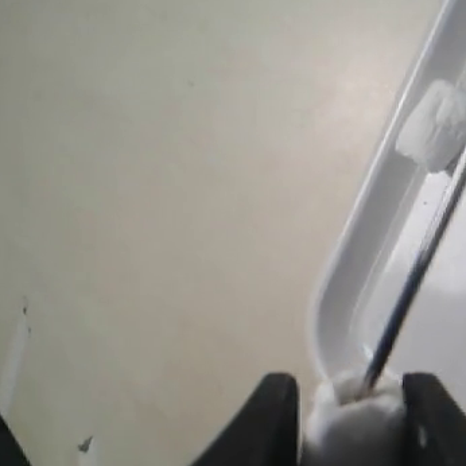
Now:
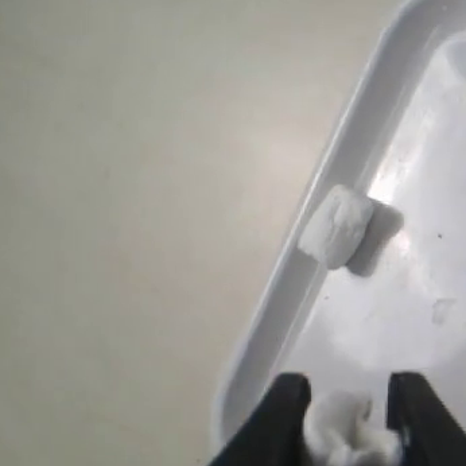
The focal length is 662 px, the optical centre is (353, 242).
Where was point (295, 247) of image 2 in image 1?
[392, 149]
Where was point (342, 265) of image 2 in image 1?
[444, 168]
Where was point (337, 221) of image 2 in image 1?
[439, 119]
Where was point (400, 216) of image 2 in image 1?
out of view
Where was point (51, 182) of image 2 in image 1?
[138, 96]
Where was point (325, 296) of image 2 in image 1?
[424, 201]
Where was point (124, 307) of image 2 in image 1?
[215, 219]
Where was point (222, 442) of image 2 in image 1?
[319, 350]
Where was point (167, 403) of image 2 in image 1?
[261, 313]
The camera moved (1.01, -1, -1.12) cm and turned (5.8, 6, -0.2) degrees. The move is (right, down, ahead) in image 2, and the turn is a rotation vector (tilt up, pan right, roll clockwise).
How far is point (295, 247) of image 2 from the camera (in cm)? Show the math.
Same point in image 1: (392, 149)
Lens distortion: small
Without the rotation = (392, 149) rotated by (-5.8, -6, 0.2) degrees = (323, 217)
Parallax in y = 217 − 247 = -30 px
Pixels from centre = 217 − 242 = -25 px
Depth = (focal length × move down − pixels from centre × move ahead) ÷ parallax = (662 × (-1) − (-25) × (-1.12)) ÷ (-30) = (-662 − 28) ÷ (-30) = -690 ÷ (-30) = 23.0 cm
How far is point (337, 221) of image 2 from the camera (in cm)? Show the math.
Same point in image 1: (439, 119)
Lens distortion: small
Without the rotation = (439, 119) rotated by (-5.8, -6, 0.2) degrees = (369, 188)
Parallax in y = 188 − 221 = -33 px
Pixels from centre = 188 − 242 = -54 px
Depth = (focal length × move down − pixels from centre × move ahead) ÷ parallax = (662 × (-1) − (-54) × (-1.12)) ÷ (-33) = (-662 − 60.48) ÷ (-33) = -722.48 ÷ (-33) = 21.9 cm
